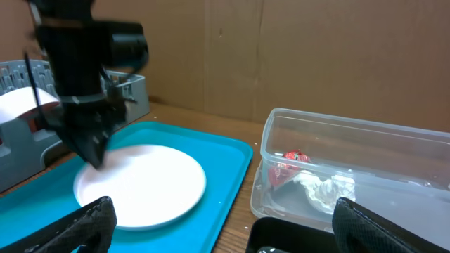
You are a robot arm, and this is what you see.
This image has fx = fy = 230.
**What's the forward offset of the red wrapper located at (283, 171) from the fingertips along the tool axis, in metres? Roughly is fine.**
0.18 metres.

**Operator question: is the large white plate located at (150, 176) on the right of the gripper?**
No.

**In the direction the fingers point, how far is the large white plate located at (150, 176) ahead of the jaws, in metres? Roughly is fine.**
0.24 metres.

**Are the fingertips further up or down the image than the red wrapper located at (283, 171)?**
Down.

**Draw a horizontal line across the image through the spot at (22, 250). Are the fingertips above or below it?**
Above.

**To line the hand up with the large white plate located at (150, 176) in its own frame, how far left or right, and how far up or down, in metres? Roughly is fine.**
Left: 0.12 metres, then down: 0.17 metres.

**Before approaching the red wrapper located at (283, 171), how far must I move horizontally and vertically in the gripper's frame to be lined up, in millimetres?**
Right: 79 millimetres, then down: 110 millimetres.

